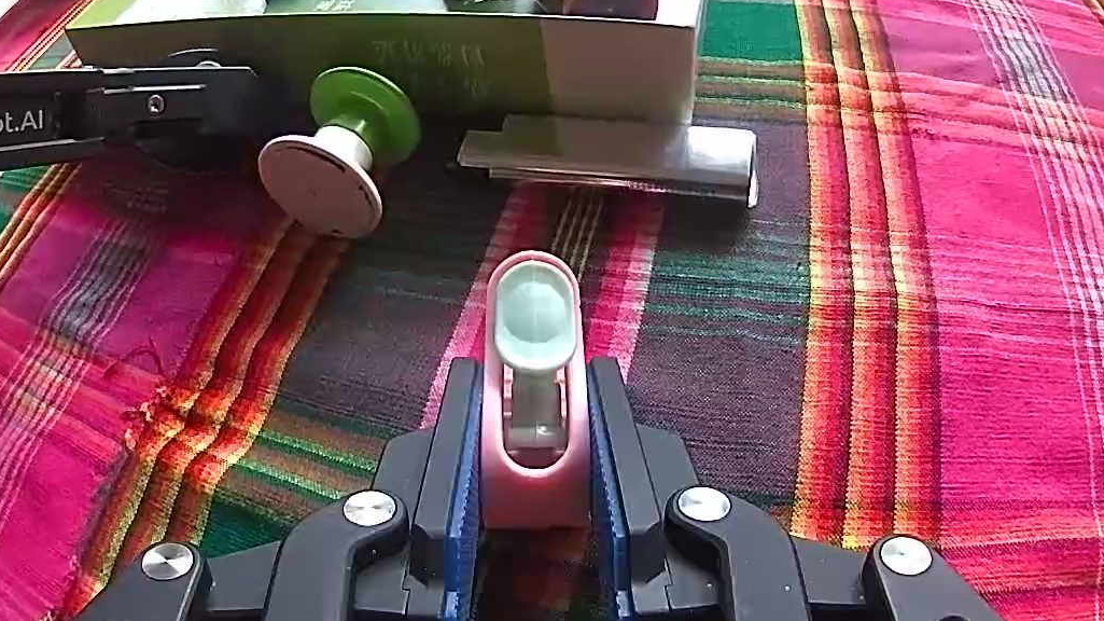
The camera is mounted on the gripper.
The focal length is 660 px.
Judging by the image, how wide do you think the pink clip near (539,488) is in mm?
Approx. 18 millimetres.
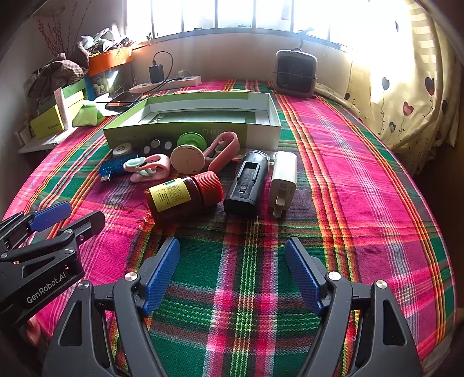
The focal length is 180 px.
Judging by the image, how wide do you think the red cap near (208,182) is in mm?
Approx. 17 millimetres.
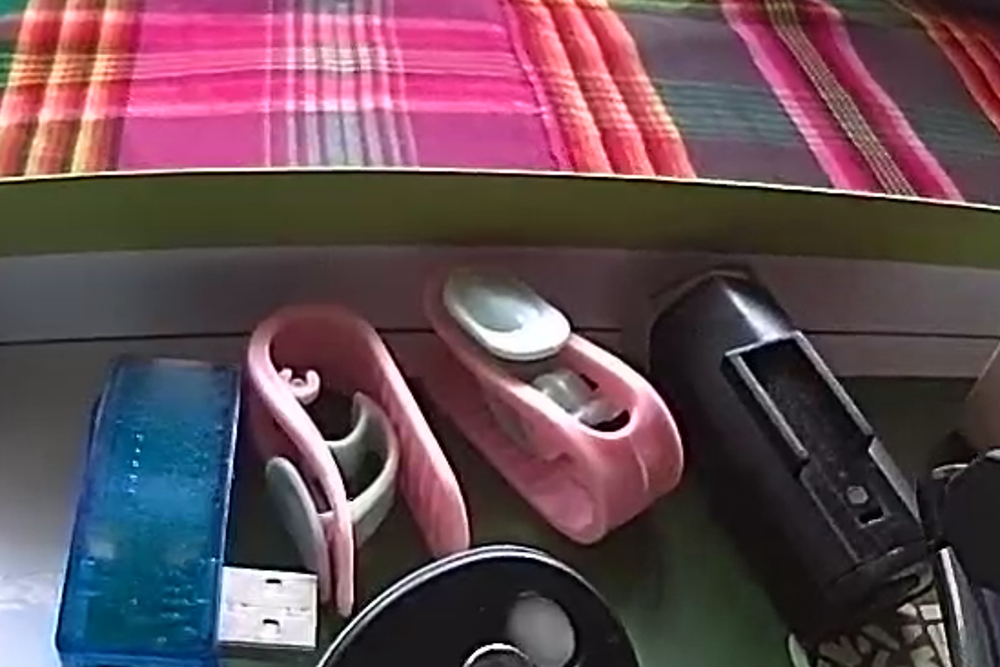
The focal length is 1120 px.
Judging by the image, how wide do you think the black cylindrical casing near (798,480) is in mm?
Approx. 29 millimetres.
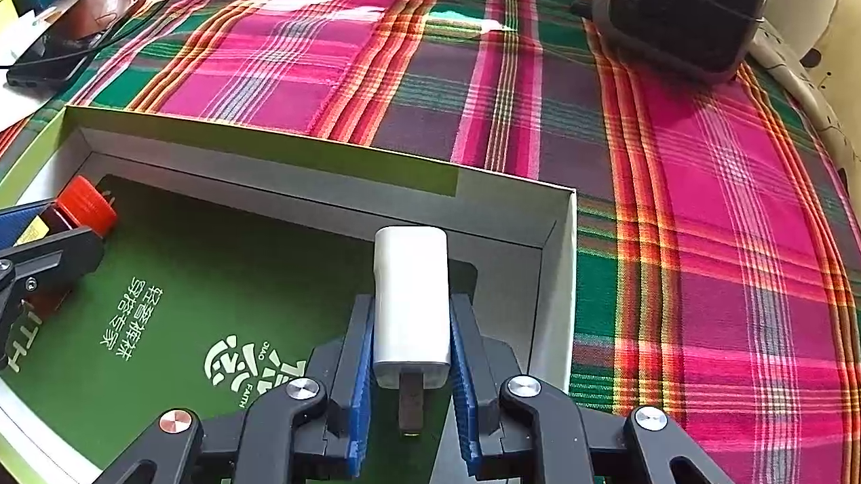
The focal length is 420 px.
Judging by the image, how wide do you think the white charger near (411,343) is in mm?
Approx. 19 millimetres.
